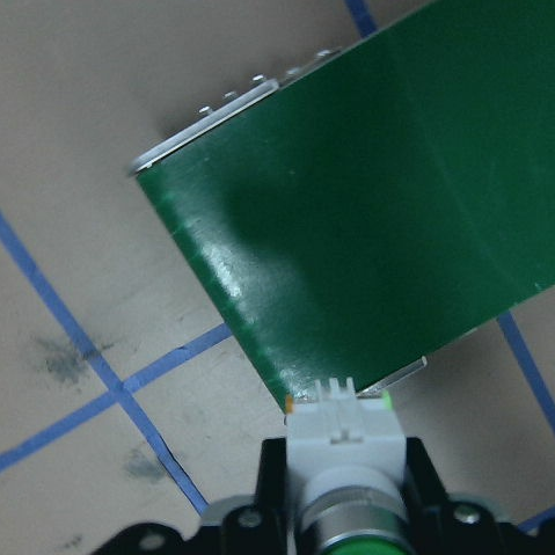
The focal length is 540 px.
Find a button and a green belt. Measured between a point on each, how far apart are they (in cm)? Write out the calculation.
Button: at (344, 445), depth ≈ 13.9 cm
Green belt: at (411, 196), depth ≈ 26.0 cm
Difference across the image ≈ 9.2 cm
Depth difference = 26.0 - 13.9 = 12.1 cm
Total distance = sqrt(difference across the image^2 + depth difference^2) = sqrt(9.2^2 + 12.1^2) = 15.2 cm
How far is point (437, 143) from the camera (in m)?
0.26
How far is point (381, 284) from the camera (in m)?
0.27
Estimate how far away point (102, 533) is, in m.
0.38
